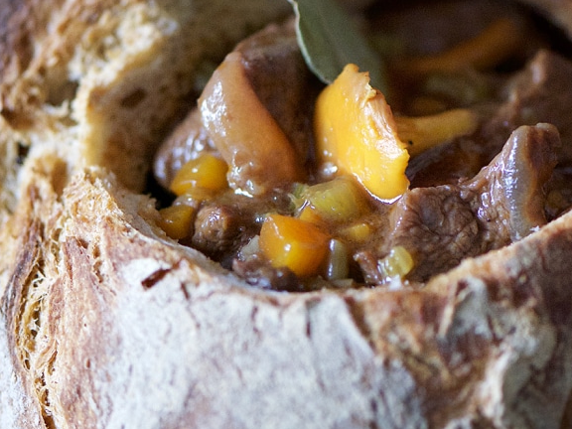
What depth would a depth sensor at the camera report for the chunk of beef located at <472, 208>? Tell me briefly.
About 0.228 m from the camera.
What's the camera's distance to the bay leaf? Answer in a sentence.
It's 0.253 m away.
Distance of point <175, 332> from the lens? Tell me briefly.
Somewhere near 0.212 m.
